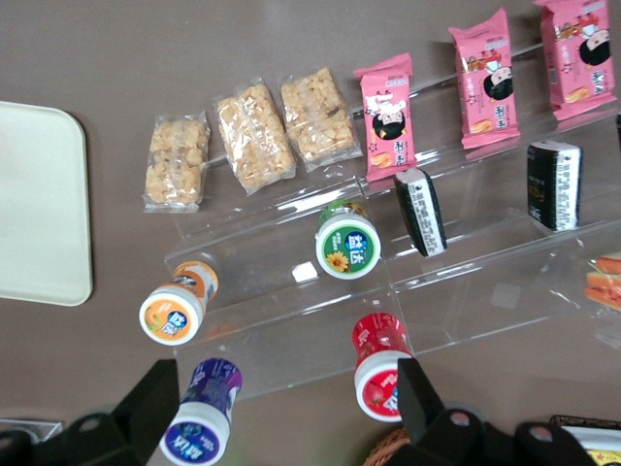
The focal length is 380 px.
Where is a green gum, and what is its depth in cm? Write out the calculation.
Location: (348, 243)
Edge pixels: (314, 240), (379, 240)
Size in the image = 379 - 314 = 65 px
Physical size ≈ 5.5 cm
Distance = focal length * physical size / size in the image = 380 * 5.5 / 65 = 32.2 cm
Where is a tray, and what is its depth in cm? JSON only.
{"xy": [39, 205], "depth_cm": 49.2}
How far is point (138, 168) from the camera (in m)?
0.476
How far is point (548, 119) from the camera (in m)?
0.427
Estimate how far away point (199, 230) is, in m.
0.494
